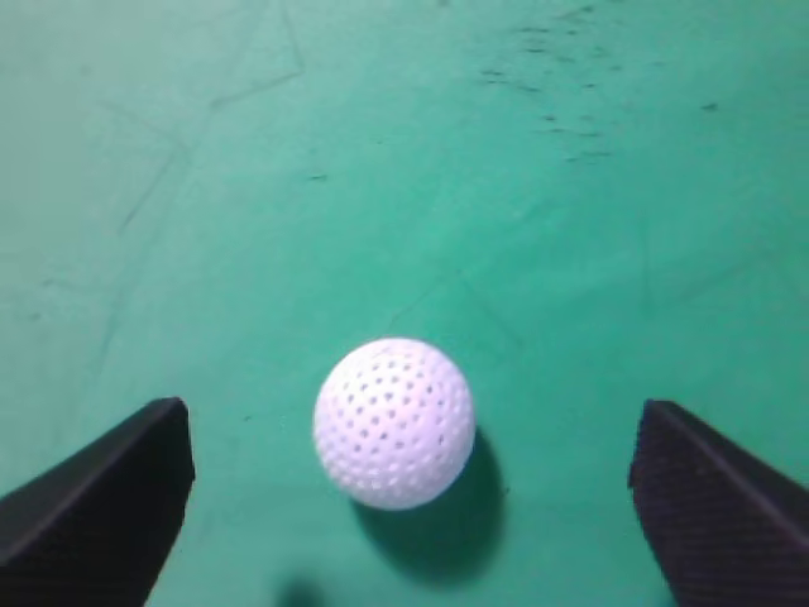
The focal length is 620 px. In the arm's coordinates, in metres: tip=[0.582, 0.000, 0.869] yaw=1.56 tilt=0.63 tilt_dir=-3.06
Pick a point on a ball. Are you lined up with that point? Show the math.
Ball: at (395, 414)
Where the gripper would land if it went straight down: (420, 446)
Offset right in the image ≈ -0.006 m
Offset up in the image ≈ 0.007 m
Image right, in the arm's axes = (cos(yaw), sin(yaw)) = (cos(1.56), sin(1.56)) = (0.011, 1.000)
Image up, in the arm's axes = (-sin(yaw), cos(yaw)) = (-1.000, 0.011)
Move = offset right × image right + offset up × image up = -0.006 × (0.011, 1.000) + 0.007 × (-1.000, 0.011) = (-0.007, -0.006) m
New position = tip + move = (0.582, 0.000) + (-0.007, -0.006) = (0.575, -0.006) m
Distance to move = √((-0.007)² + (-0.006)²) = 0.009 m
Lined up (within 0.02 m)? 0.009 < 0.02, so yes
